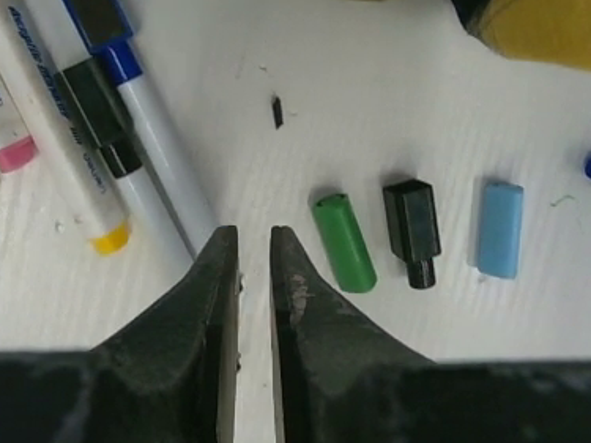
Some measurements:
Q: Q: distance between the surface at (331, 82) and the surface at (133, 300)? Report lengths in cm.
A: 9.0
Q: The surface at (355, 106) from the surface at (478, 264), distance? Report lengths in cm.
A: 7.0
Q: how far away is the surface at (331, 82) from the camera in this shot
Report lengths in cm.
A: 18.7
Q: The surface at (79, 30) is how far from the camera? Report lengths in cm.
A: 15.5
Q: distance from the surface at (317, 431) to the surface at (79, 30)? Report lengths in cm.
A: 13.7
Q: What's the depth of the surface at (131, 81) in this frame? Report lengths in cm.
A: 16.3
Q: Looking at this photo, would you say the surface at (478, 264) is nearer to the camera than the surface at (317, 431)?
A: No
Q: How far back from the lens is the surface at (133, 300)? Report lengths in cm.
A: 18.8
